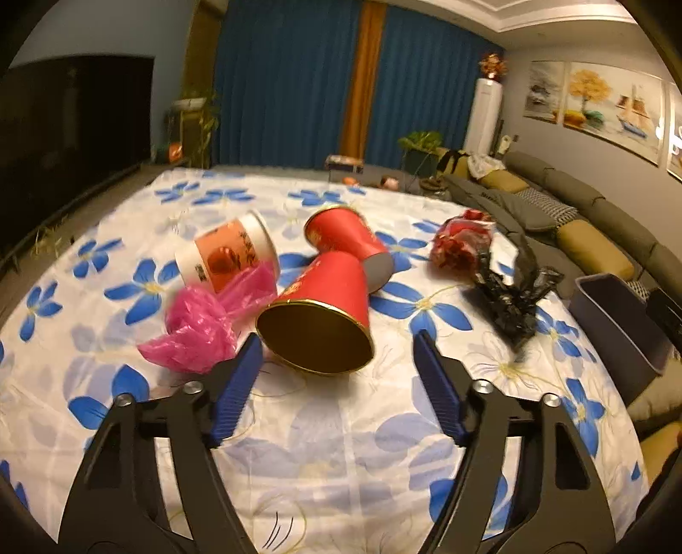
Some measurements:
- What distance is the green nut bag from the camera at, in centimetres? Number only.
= not in frame
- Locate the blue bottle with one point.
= not visible
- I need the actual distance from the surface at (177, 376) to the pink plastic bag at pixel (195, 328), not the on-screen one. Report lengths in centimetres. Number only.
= 5.3
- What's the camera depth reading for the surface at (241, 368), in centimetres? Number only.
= 8.8
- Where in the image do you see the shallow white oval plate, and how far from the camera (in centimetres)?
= shallow white oval plate not visible
